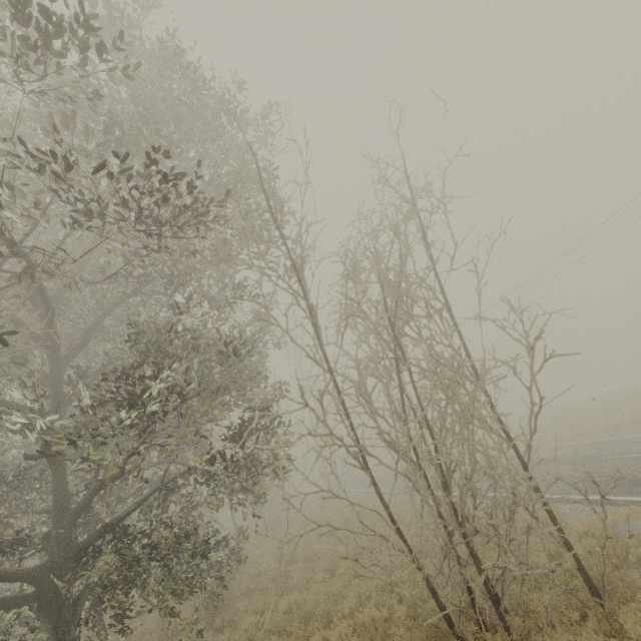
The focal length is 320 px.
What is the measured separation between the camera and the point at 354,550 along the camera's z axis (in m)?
11.4

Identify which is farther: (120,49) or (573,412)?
(573,412)

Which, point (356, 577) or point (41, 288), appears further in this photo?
point (41, 288)

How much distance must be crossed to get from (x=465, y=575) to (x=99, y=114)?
43.4 feet

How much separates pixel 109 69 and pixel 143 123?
12.7ft

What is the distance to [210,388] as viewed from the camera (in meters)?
10.1

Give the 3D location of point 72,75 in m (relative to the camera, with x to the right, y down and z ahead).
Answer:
(-7.29, -7.20, 9.42)

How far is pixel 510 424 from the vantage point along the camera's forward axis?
3484 centimetres

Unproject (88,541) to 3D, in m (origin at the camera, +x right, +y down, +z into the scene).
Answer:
(-5.20, 4.95, 7.18)

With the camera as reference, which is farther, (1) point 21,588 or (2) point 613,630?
(1) point 21,588

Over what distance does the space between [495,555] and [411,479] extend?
3.71 meters

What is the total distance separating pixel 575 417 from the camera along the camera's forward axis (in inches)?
984

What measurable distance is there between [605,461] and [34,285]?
18.3 metres

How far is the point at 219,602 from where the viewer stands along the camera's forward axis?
34.1ft

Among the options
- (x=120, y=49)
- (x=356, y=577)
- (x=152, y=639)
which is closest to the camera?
(x=120, y=49)

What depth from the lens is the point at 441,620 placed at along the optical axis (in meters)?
6.39

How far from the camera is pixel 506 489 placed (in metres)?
5.39

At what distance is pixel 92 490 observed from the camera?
7.39 metres

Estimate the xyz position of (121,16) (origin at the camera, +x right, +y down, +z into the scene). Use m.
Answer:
(-5.01, -7.65, 8.07)

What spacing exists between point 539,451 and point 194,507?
18313 millimetres

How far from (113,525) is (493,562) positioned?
7.96 meters

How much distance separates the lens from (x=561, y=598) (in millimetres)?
5523

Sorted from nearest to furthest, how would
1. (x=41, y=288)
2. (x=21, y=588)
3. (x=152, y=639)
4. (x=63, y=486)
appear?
(x=41, y=288) → (x=63, y=486) → (x=21, y=588) → (x=152, y=639)
